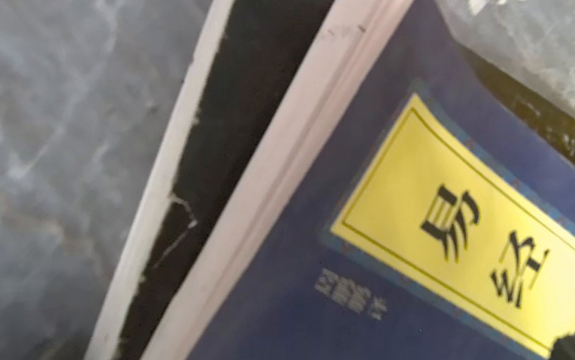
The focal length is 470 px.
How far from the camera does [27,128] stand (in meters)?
0.097

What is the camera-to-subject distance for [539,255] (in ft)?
0.384

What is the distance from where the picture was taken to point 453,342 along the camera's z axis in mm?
111

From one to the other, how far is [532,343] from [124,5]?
0.123 m

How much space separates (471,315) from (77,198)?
0.294 ft

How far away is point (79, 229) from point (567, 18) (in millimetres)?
177

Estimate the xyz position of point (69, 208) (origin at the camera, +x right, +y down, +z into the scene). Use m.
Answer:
(-0.045, 0.005, 0.103)

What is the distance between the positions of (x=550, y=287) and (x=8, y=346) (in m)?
0.122

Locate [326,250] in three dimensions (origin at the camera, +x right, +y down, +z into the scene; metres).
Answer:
(0.008, 0.011, 0.091)

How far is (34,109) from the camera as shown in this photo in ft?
0.318

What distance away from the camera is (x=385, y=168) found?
3.60 inches

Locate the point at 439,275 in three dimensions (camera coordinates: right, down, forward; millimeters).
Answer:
(33, 18, 105)

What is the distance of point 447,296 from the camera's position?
10.7 cm

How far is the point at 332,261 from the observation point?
9.2cm

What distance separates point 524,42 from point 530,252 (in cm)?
8.1

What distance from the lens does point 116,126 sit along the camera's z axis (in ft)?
0.343

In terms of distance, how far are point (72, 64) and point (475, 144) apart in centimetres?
8.6

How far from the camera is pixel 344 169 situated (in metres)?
0.088
